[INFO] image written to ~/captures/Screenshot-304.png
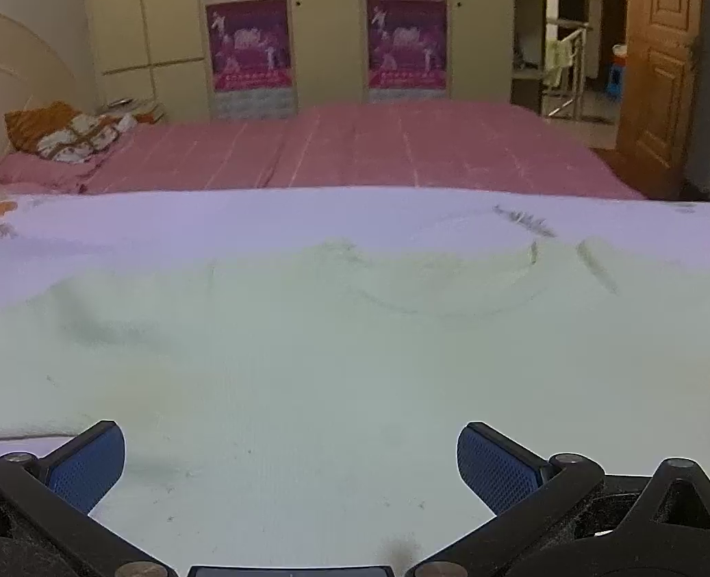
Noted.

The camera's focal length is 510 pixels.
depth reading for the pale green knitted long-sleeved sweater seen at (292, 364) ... 0.26 meters
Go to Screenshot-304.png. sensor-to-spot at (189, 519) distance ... 0.18 meters
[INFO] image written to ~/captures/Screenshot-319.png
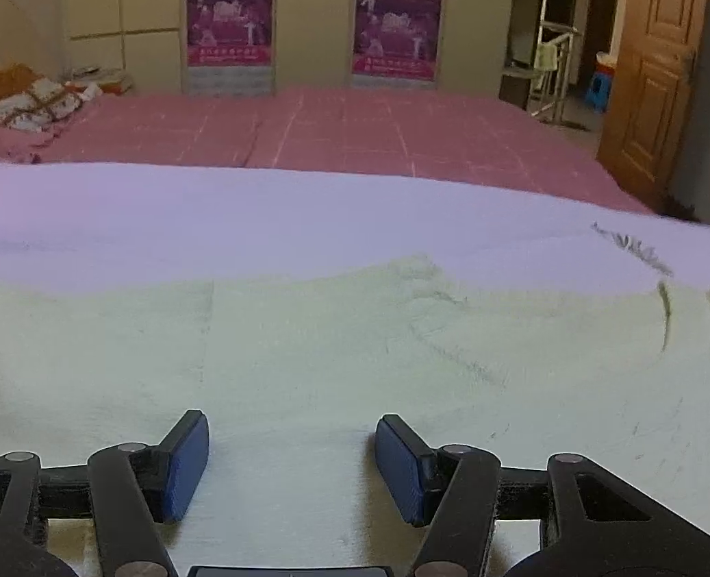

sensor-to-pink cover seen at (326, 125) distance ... 1.24 meters
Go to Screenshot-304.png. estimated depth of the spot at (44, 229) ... 0.37 meters
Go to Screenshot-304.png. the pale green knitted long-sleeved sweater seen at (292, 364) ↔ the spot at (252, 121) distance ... 1.82 meters
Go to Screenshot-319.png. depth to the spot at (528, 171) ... 1.11 meters
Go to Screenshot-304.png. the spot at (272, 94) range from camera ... 2.35 meters
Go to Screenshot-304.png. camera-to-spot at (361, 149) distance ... 1.37 meters
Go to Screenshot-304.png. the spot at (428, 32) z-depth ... 2.24 meters
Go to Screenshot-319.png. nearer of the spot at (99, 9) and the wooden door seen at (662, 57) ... the spot at (99, 9)
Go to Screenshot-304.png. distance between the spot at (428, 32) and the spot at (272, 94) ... 0.82 meters
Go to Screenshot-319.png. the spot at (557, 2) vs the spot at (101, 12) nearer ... the spot at (101, 12)
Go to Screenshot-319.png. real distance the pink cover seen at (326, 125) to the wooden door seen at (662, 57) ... 2.39 meters
